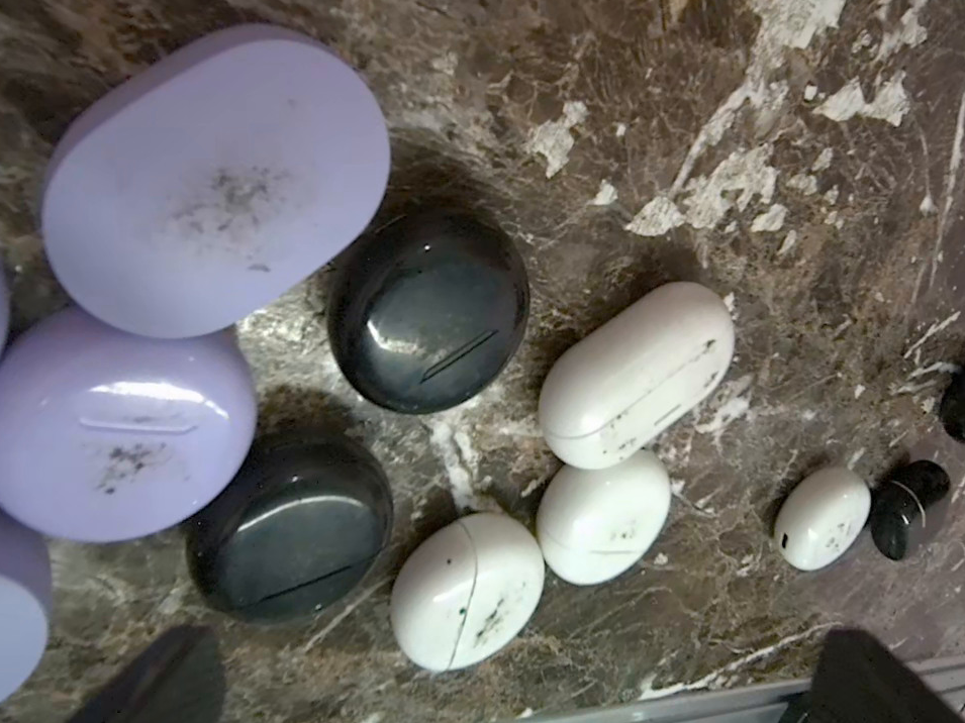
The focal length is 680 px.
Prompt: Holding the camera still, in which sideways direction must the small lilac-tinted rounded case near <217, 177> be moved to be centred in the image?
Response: right

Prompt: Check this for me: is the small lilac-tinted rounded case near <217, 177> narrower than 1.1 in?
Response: No.

